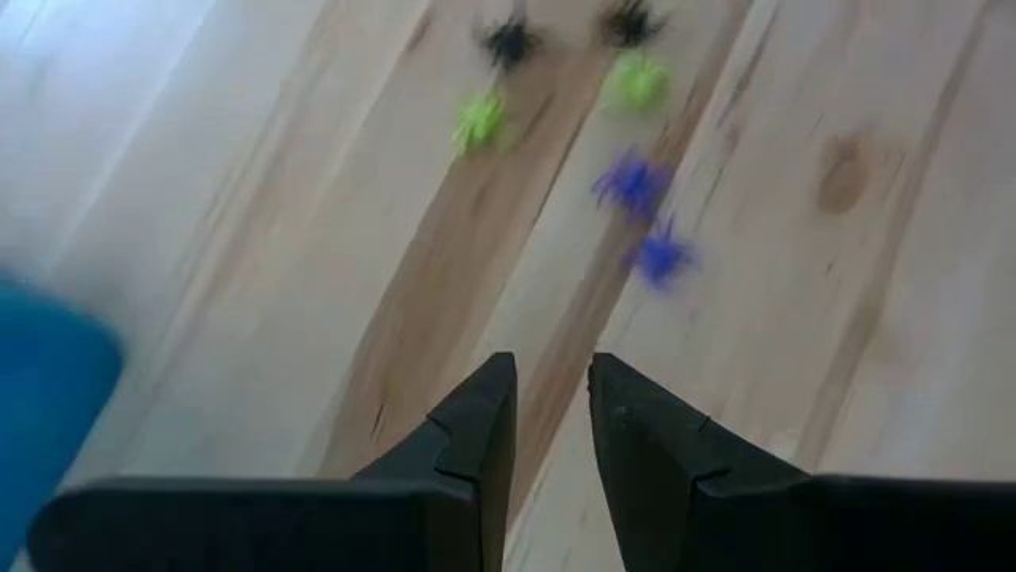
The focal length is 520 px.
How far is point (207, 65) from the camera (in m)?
0.230
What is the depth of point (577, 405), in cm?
20.8
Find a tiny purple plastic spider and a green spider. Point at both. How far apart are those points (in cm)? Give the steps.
Tiny purple plastic spider: pixel (664, 256), depth ≈ 21.4 cm
Green spider: pixel (481, 116), depth ≈ 22.3 cm
Difference in the image plane ≈ 9.8 cm
Depth difference = 22.3 − 21.4 = 0.9 cm
Straight-line distance = √(difference in the image plane² + depth difference²) = √(9.8² + 0.9²) = 9.8 cm
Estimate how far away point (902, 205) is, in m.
0.214
